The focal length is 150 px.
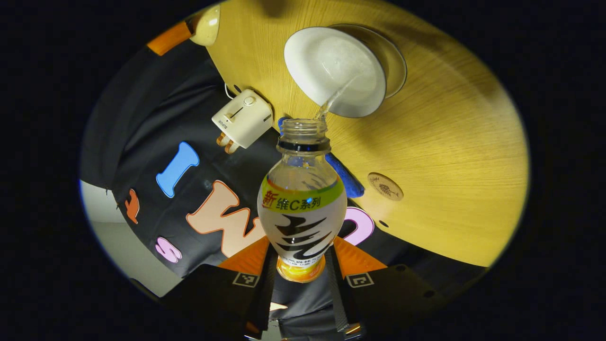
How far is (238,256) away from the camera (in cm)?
8.9

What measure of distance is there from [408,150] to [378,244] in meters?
0.746

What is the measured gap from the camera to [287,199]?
0.251ft

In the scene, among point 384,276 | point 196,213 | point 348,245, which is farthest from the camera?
point 196,213

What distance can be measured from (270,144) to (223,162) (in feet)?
0.743

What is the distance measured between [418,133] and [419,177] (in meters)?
0.092

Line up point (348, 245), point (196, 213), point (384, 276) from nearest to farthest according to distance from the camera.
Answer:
1. point (384, 276)
2. point (348, 245)
3. point (196, 213)

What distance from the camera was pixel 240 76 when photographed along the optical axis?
1.145 ft

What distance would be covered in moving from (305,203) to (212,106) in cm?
77.8

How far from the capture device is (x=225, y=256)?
1.800ft

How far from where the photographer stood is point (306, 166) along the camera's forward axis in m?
0.086

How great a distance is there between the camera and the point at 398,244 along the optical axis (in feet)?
2.279

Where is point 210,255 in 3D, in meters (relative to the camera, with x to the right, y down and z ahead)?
(-0.448, 0.447, 0.536)

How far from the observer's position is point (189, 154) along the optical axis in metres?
0.562

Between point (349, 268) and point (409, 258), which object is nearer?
point (349, 268)

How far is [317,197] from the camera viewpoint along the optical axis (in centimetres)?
7.7

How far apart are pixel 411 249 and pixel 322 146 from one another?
1.046 m

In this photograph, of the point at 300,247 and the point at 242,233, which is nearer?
the point at 300,247

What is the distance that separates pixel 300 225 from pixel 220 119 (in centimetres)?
41.7

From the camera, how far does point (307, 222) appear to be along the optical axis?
0.248 feet

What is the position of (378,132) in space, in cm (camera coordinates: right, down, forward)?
(10.7, -6.7, 18.7)

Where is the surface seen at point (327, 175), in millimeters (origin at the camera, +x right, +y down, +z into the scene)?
(14, 1, 87)

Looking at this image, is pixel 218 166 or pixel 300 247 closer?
pixel 300 247
